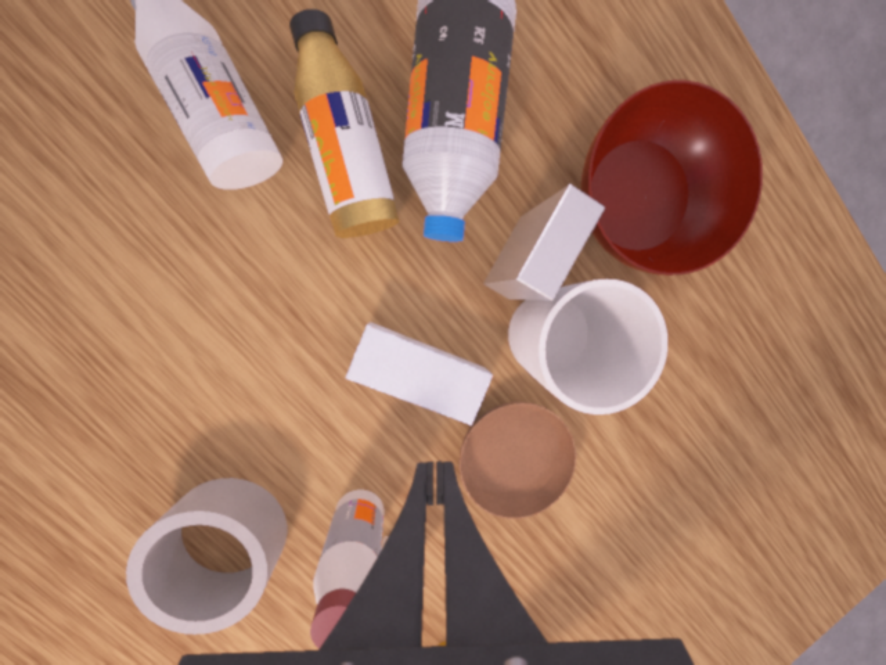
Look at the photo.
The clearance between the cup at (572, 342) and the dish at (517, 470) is 2.2 cm.
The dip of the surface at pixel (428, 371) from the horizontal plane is 0°.
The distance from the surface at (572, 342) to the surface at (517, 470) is 12.6 cm.
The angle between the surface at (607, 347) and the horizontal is 85°.
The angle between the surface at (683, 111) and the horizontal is 63°.
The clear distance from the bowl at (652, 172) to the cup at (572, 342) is 2.8 cm.
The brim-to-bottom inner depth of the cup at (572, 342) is 8.7 cm.
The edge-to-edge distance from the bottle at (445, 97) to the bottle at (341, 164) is 1.3 cm.
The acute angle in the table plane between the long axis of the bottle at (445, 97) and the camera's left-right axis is 84°.
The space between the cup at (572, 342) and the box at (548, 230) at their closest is 0.5 cm.
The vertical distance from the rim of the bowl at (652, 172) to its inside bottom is 4.4 cm.
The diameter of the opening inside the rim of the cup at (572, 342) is 8.1 cm.
